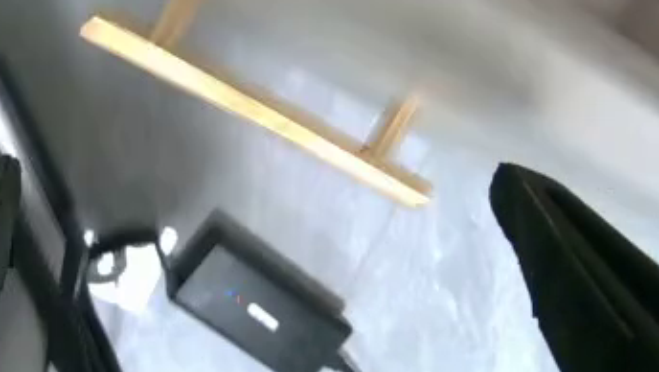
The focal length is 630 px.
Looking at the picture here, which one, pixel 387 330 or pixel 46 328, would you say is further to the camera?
pixel 387 330

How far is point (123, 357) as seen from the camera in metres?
0.75

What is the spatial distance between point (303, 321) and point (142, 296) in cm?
19.4

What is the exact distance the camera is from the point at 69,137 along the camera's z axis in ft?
2.13

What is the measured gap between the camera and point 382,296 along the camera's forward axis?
80.4cm

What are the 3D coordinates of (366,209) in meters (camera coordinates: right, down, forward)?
(0.041, 0.028, 0.764)

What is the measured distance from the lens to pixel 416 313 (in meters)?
0.82

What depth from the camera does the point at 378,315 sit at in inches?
31.97

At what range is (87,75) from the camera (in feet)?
2.08

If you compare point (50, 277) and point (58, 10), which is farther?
point (58, 10)

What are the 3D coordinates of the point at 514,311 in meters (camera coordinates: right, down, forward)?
(0.232, 0.162, 0.859)

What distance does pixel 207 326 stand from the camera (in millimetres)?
716

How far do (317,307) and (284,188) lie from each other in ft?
0.48

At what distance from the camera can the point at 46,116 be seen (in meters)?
0.64

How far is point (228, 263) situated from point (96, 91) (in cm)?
24.1

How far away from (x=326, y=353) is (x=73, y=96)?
0.42 meters

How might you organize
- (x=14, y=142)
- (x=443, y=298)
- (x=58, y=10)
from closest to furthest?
(x=14, y=142), (x=58, y=10), (x=443, y=298)
